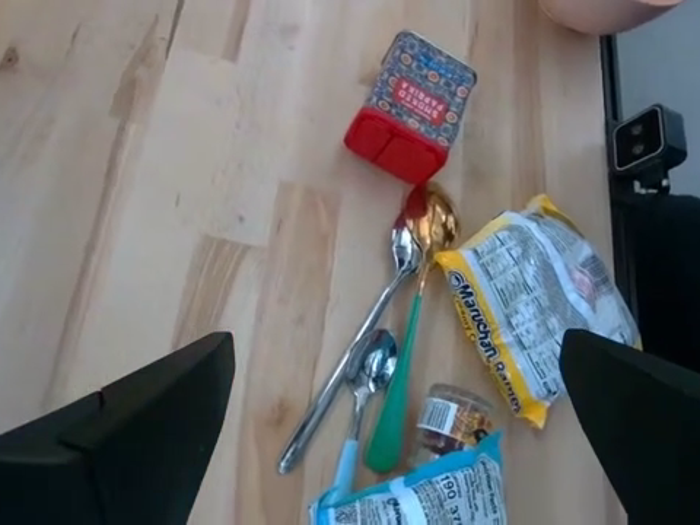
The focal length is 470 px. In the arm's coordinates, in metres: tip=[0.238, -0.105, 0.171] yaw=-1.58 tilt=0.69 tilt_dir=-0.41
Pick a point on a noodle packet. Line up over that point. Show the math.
Noodle packet: pixel (528, 277)
Where the gripper would land: (278, 381)
Gap right in the picture: about 0.153 m
Gap up in the picture: about 0.064 m
Picture right, in the arm's axes = (cos(yaw), sin(yaw)) = (cos(-1.58), sin(-1.58)) = (-0.009, -1.000)
Picture up, in the arm's axes = (-sin(yaw), cos(yaw)) = (1.000, -0.009)
Move = gap right * picture right + gap up * picture up = 0.153 * (-0.009, -1.000) + 0.064 * (1.000, -0.009) = (0.063, -0.154) m
Target = tip + move = (0.238, -0.105) + (0.063, -0.154) = (0.301, -0.259) m
Distance to move = sqrt(0.063^2 + (-0.154)^2) = 0.166 m
Lined up already (within 0.02 m)? 0.166 >= 0.02, so no
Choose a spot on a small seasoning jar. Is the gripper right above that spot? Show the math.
Small seasoning jar: pixel (457, 423)
Where the gripper would land: (278, 381)
Gap right in the picture: about 0.096 m
Gap up in the picture: about -0.024 m
Picture right, in the arm's axes = (cos(yaw), sin(yaw)) = (cos(-1.58), sin(-1.58)) = (-0.009, -1.000)
Picture up, in the arm's axes = (-sin(yaw), cos(yaw)) = (1.000, -0.009)
Move = gap right * picture right + gap up * picture up = 0.096 * (-0.009, -1.000) + (-0.024) * (1.000, -0.009) = (-0.025, -0.096) m
Target = tip + move = (0.238, -0.105) + (-0.025, -0.096) = (0.213, -0.201) m
Distance to move = sqrt((-0.025)^2 + (-0.096)^2) = 0.099 m
Lined up (within 0.02 m)? 0.099 >= 0.02, so no
